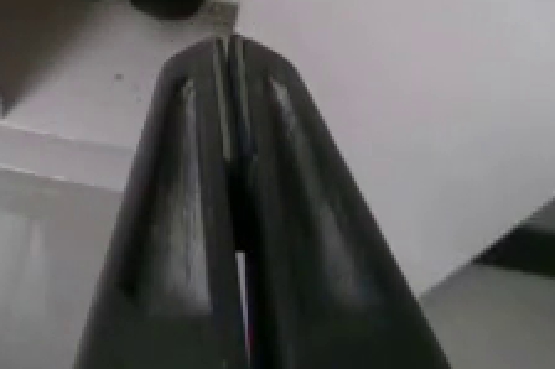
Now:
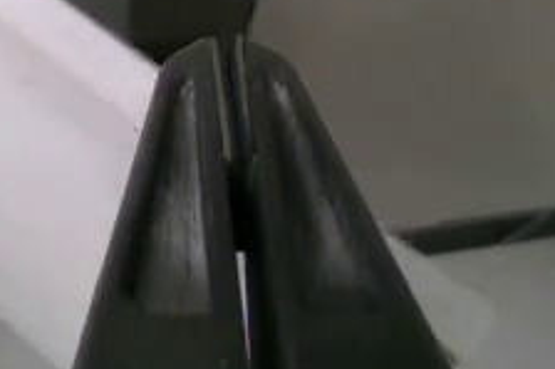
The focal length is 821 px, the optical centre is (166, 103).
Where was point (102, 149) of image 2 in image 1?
out of view
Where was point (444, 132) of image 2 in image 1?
out of view
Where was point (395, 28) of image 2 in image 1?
out of view
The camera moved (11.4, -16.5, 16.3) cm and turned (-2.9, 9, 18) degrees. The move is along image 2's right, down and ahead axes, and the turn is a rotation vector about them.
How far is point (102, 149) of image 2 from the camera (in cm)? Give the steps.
Match in image 1: out of view, so can't triangulate
Depth ≈ 17.9 cm
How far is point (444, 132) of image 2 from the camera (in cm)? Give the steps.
Match in image 1: out of view, so can't triangulate
Depth ≈ 65.9 cm
